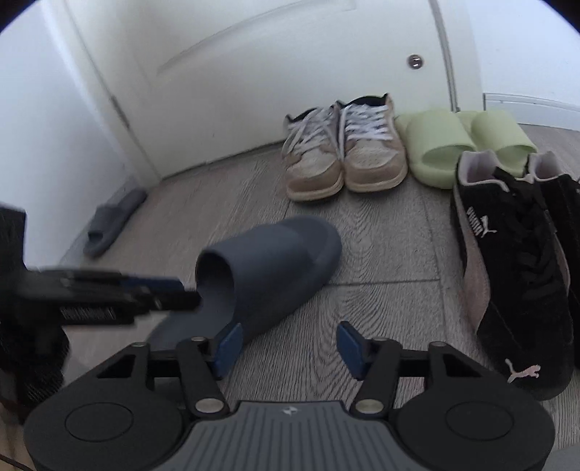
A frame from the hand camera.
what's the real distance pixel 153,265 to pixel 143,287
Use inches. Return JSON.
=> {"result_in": 11.3}
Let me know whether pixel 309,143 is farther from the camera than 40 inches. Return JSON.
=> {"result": false}
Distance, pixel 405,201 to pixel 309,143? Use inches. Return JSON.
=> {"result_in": 6.8}
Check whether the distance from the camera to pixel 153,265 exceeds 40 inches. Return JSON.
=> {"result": false}
